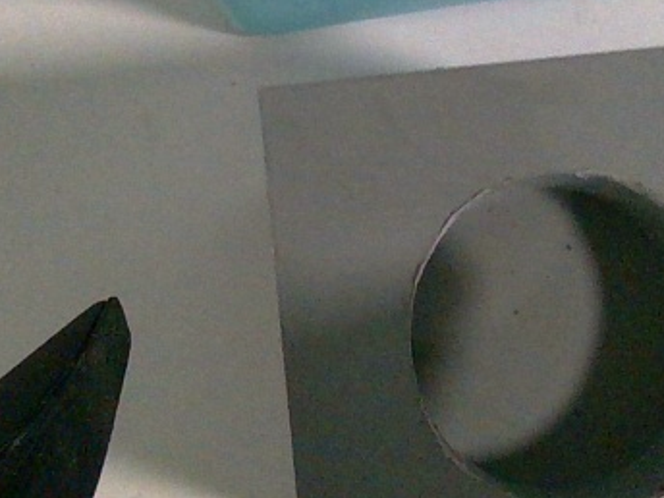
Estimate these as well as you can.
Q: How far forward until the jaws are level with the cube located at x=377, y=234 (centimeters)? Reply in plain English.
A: Approximately 1.9 cm.
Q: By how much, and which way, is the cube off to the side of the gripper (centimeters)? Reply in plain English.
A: Estimate: 0.5 cm to the left.
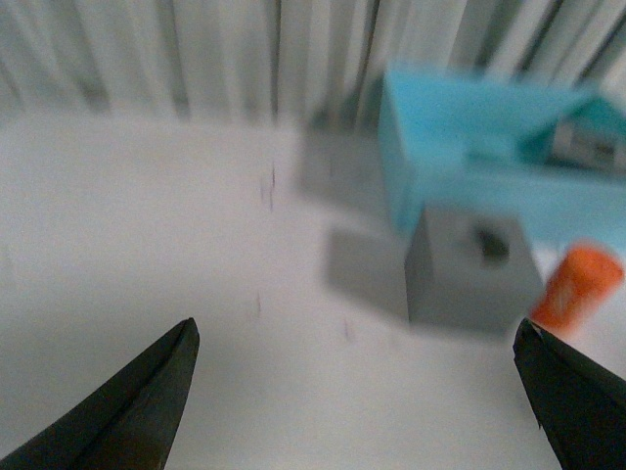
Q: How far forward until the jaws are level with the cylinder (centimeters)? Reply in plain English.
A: Approximately 18.4 cm.
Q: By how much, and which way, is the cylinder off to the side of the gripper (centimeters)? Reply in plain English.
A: Estimate: 21.4 cm to the right.
